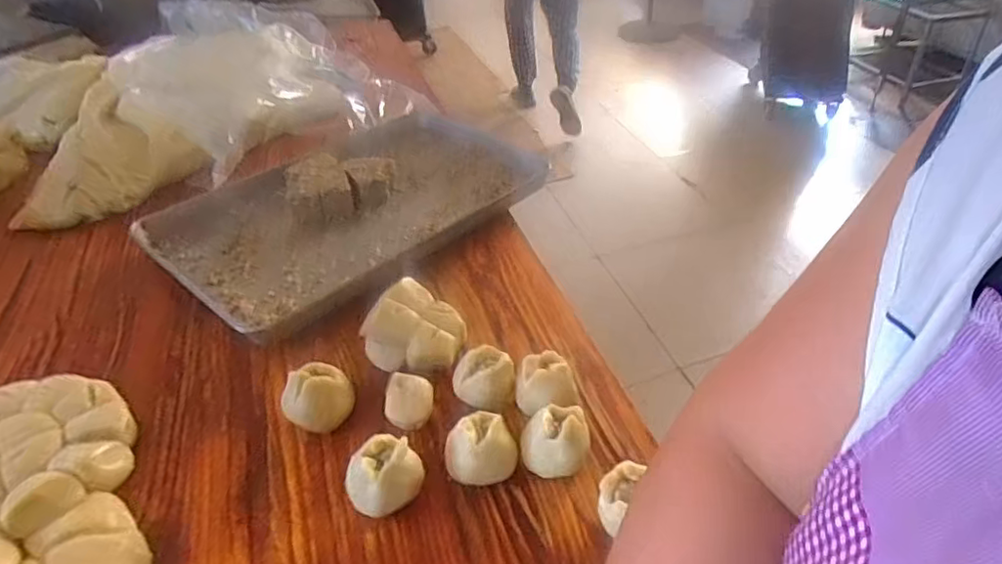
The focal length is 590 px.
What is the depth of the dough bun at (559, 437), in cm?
65.0
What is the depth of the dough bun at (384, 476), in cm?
61.7
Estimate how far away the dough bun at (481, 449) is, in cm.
64.6
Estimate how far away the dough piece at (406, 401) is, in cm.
71.7
